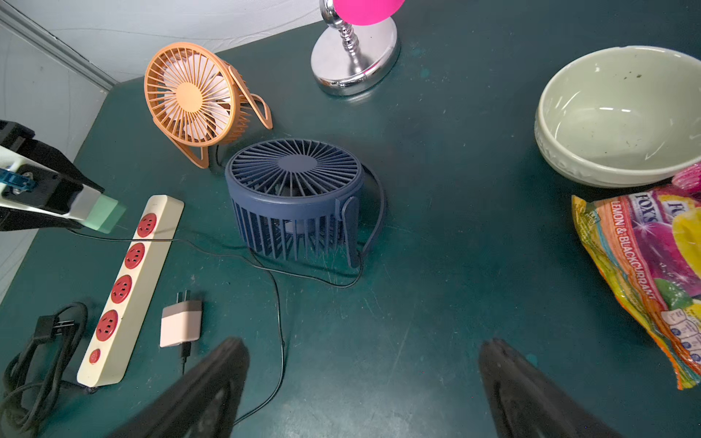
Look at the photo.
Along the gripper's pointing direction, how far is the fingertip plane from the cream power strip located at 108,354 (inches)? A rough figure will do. 6 in.
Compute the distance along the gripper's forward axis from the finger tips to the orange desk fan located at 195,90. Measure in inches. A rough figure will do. 13 in.
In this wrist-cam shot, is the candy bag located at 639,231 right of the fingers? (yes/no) Yes.
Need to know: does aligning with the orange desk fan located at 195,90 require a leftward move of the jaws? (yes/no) Yes.
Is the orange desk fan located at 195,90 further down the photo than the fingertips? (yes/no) No.
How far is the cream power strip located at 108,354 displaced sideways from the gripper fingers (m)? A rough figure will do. 0.33 m to the left.
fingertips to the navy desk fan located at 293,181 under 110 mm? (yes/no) No.
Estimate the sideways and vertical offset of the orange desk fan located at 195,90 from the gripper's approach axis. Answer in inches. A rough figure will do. 9 in to the left / 3 in up.
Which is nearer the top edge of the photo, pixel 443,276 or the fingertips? Pixel 443,276.
